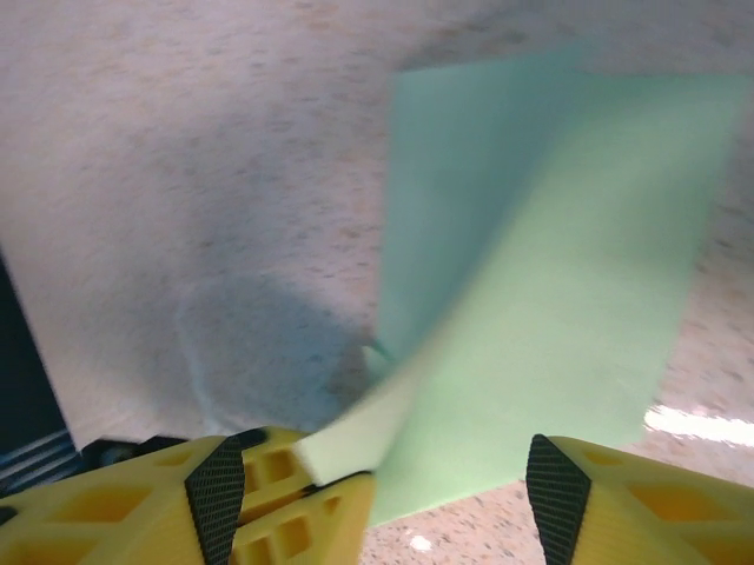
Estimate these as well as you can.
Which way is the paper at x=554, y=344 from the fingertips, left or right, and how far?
Right: 5.2 centimeters
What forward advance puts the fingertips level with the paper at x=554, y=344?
5.0 centimeters
